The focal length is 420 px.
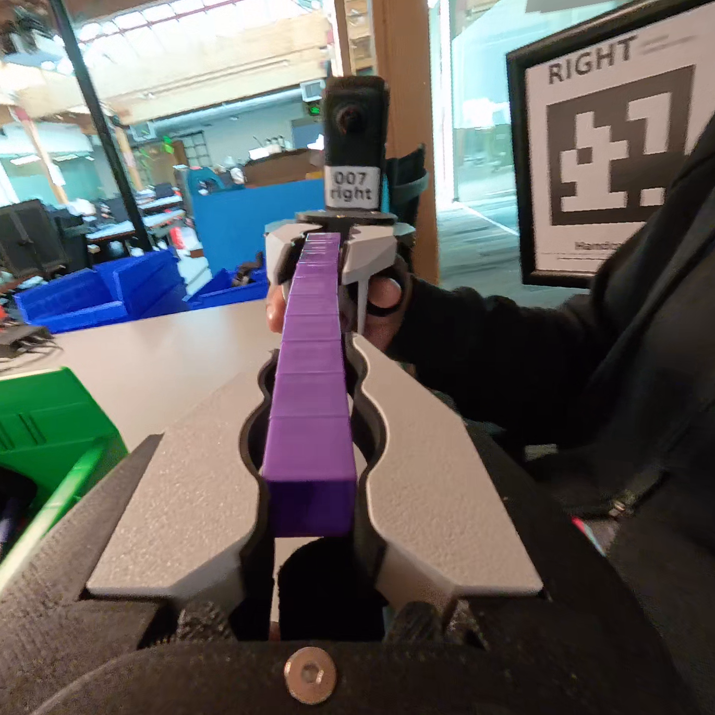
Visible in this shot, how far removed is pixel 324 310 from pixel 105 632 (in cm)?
11.4

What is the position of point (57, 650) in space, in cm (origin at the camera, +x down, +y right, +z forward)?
(4.0, -4.0, 4.9)

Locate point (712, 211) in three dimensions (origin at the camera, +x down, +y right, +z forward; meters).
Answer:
(-0.077, 0.190, 0.260)

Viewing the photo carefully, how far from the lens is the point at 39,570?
59 millimetres

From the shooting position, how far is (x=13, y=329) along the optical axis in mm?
648

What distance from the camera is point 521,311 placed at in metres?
0.383

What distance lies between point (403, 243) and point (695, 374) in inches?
6.19

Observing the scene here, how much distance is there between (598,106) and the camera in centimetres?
55.4

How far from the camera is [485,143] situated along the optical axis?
15.548 ft

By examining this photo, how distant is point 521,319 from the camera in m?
0.377

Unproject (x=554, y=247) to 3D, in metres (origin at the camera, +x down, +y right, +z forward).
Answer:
(-0.155, 0.281, 0.668)

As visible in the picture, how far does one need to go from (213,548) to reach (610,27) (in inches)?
25.72

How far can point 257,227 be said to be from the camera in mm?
888

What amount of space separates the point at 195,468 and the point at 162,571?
0.022 m

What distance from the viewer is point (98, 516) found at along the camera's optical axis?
0.068m

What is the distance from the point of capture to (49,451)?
0.872ft

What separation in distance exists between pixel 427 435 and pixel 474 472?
0.013 meters
